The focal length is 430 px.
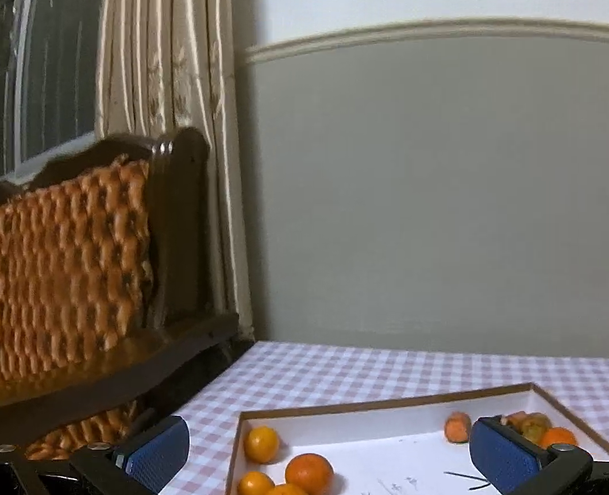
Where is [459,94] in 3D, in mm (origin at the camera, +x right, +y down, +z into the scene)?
(249, -262, 650)

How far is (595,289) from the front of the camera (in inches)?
23.26

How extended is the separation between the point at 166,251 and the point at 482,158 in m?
0.532

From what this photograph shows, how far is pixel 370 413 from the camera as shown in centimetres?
41.5

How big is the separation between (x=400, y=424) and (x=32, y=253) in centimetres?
80.2

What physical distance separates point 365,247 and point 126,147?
49.0 centimetres

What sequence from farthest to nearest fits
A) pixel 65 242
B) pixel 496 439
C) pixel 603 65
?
1. pixel 65 242
2. pixel 603 65
3. pixel 496 439

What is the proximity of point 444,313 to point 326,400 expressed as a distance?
0.929ft

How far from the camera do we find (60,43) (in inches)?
51.33

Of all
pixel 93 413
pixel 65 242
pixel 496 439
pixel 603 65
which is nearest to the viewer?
pixel 496 439

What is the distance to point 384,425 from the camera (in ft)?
1.362

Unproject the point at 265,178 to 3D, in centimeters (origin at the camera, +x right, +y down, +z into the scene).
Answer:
(-7.4, -13.0, 79.7)

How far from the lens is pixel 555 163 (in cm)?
60.1

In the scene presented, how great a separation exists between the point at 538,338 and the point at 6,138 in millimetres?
2003

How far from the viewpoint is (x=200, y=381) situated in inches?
25.96

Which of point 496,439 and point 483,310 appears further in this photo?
point 483,310

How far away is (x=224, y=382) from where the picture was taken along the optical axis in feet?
1.974

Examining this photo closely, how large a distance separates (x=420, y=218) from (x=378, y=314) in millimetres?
184

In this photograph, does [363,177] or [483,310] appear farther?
[363,177]

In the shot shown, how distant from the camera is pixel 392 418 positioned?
1.361 feet

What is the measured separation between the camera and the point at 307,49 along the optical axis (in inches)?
29.09

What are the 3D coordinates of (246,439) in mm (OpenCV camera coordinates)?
(-59, 185, 388)

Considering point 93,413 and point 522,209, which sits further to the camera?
point 522,209
